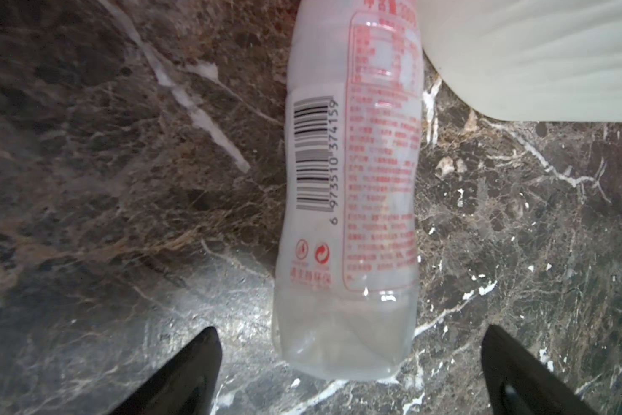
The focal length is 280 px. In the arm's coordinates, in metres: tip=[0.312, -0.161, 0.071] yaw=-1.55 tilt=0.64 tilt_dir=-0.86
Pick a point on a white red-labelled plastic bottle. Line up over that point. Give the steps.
White red-labelled plastic bottle: at (347, 267)
Spot straight below the gripper: (350, 340)
Gap right in the picture ≈ -0.002 m
Gap up in the picture ≈ 0.024 m
Picture right, in the arm's axes = (cos(yaw), sin(yaw)) = (cos(-1.55), sin(-1.55)) = (0.021, -1.000)
Picture up, in the arm's axes = (-sin(yaw), cos(yaw)) = (1.000, 0.021)
Move = gap right · picture right + gap up · picture up = -0.002 · (0.021, -1.000) + 0.024 · (1.000, 0.021) = (0.024, 0.003) m
Goal = tip + move = (0.312, -0.161) + (0.024, 0.003) = (0.336, -0.158) m
Distance to move = √(0.024² + 0.003²) = 0.024 m
Lined up before the move (within 0.02 m)? 0.024 ≥ 0.02, so no
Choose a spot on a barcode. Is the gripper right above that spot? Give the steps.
Barcode: at (311, 109)
Spot straight below the gripper: (350, 340)
Gap right in the picture ≈ -0.008 m
Gap up in the picture ≈ 0.073 m
Picture right, in the arm's axes = (cos(yaw), sin(yaw)) = (cos(-1.55), sin(-1.55)) = (0.021, -1.000)
Picture up, in the arm's axes = (-sin(yaw), cos(yaw)) = (1.000, 0.021)
Move = gap right · picture right + gap up · picture up = -0.008 · (0.021, -1.000) + 0.073 · (1.000, 0.021) = (0.073, 0.010) m
Goal = tip + move = (0.312, -0.161) + (0.073, 0.010) = (0.385, -0.151) m
Distance to move = √(0.073² + 0.010²) = 0.074 m
Lined up (within 0.02 m)? 0.074 ≥ 0.02, so no
